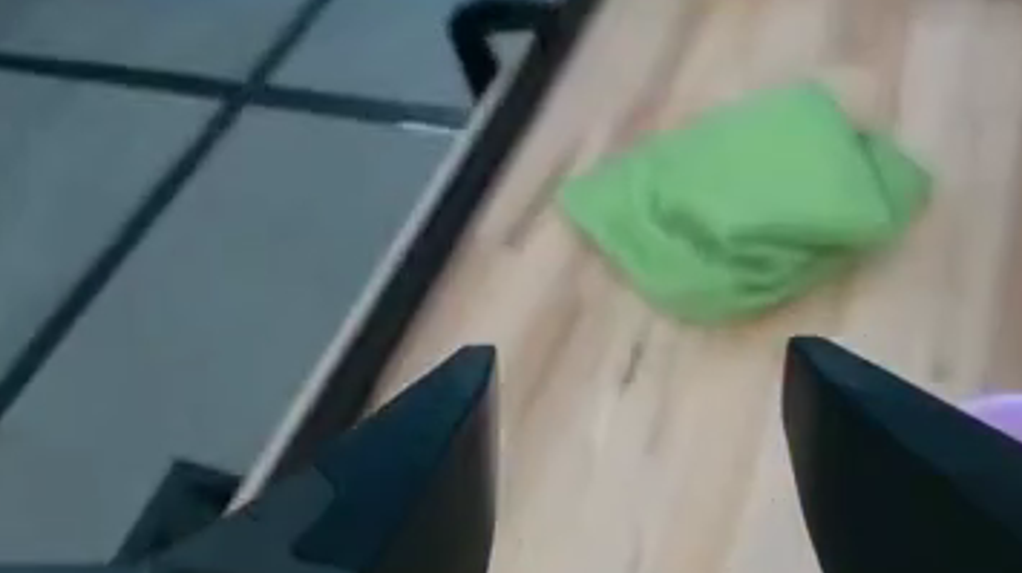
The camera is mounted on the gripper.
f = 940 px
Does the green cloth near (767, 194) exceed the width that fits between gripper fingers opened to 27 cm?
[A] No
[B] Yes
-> [A] No
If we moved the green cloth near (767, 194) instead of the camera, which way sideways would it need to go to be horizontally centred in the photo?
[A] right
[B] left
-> [B] left
